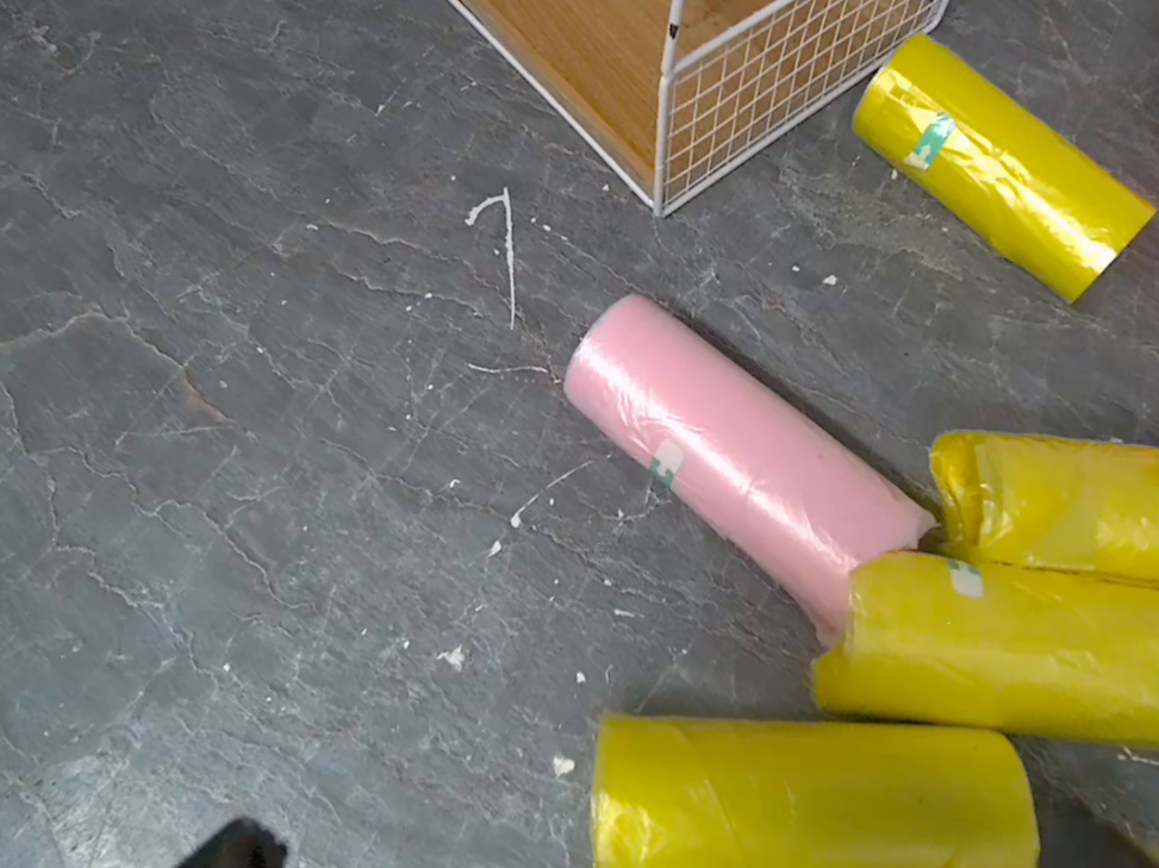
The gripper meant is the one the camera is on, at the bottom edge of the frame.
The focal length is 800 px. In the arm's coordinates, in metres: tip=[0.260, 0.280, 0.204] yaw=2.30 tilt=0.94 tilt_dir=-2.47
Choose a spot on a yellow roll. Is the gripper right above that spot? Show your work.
Yellow roll: pixel (791, 817)
Spot straight below the gripper: (641, 849)
Error right in the picture ≈ 0.043 m
Error up in the picture ≈ 0.008 m
Picture right, in the arm's axes = (cos(yaw), sin(yaw)) = (cos(2.30), sin(2.30)) = (-0.666, 0.746)
Picture up, in the arm's axes = (-sin(yaw), cos(yaw)) = (-0.746, -0.666)
Move = error right × picture right + error up × picture up = 0.043 × (-0.666, 0.746) + 0.008 × (-0.746, -0.666) = (-0.035, 0.027) m
Goal = tip + move = (0.260, 0.280) + (-0.035, 0.027) = (0.225, 0.307) m
Distance to move = √((-0.035)² + 0.027²) = 0.044 m
Lined up (within 0.02 m)? 0.044 ≥ 0.02, so no
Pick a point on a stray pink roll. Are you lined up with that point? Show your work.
Stray pink roll: pixel (799, 504)
Spot straight below the gripper: (641, 849)
Error right in the picture ≈ 0.051 m
Error up in the picture ≈ 0.098 m
Picture right, in the arm's axes = (cos(yaw), sin(yaw)) = (cos(2.30), sin(2.30)) = (-0.666, 0.746)
Picture up, in the arm's axes = (-sin(yaw), cos(yaw)) = (-0.746, -0.666)
Move = error right × picture right + error up × picture up = 0.051 × (-0.666, 0.746) + 0.098 × (-0.746, -0.666) = (-0.107, -0.027) m
Goal = tip + move = (0.260, 0.280) + (-0.107, -0.027) = (0.153, 0.253) m
Distance to move = √((-0.107)² + (-0.027)²) = 0.110 m
Lined up (within 0.02 m)? 0.110 ≥ 0.02, so no
